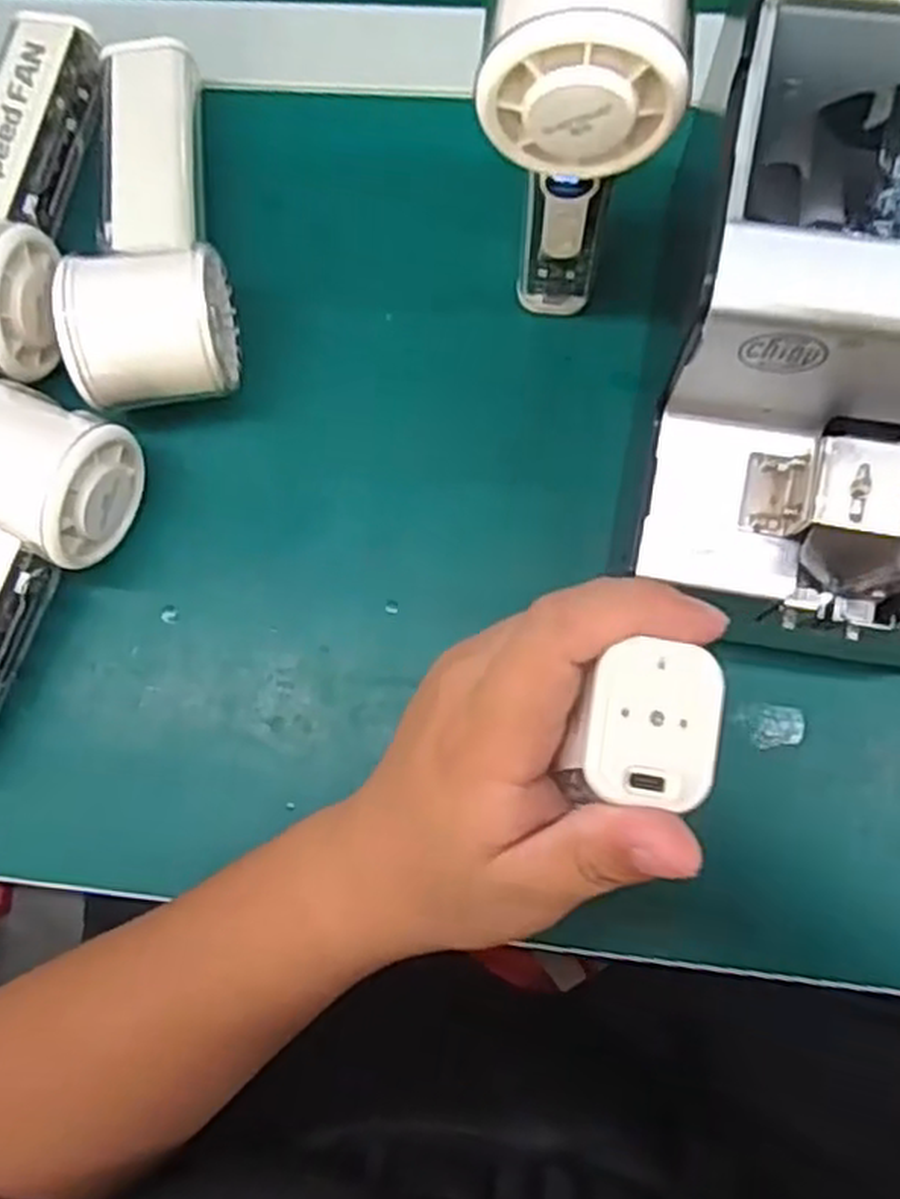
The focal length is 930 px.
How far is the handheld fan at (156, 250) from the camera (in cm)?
37.0
